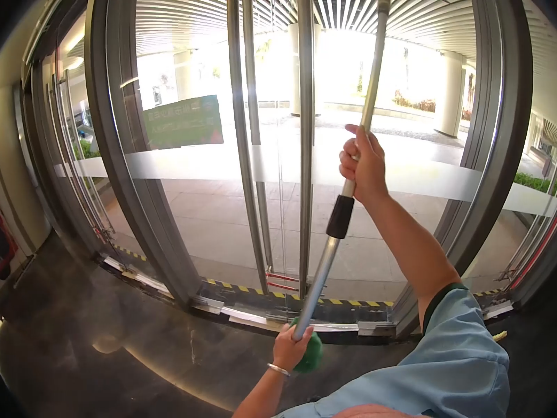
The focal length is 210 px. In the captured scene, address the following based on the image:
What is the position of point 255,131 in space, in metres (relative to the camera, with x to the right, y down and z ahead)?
(-0.085, -0.287, 0.750)

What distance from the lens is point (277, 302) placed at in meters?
1.66

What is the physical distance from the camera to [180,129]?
73.4 cm

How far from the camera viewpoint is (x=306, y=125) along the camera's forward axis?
23.01 inches

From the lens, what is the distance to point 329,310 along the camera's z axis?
1.52 meters

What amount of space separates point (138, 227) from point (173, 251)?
1.205 feet

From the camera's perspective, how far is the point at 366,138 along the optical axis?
315 mm

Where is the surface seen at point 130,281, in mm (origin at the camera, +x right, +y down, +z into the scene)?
(-1661, 794, 1861)

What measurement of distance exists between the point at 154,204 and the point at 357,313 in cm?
167.6

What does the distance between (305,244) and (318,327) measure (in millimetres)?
944

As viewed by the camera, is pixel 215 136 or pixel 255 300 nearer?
pixel 215 136

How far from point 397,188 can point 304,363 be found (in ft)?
2.16

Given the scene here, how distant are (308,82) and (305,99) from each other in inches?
2.10

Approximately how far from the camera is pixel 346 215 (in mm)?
357

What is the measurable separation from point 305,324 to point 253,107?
0.69 meters

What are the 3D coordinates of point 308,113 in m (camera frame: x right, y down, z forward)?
(0.085, -0.274, 0.563)

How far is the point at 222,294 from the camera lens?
67.81 inches

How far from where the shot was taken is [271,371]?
38.3 cm

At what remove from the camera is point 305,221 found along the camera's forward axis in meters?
0.78
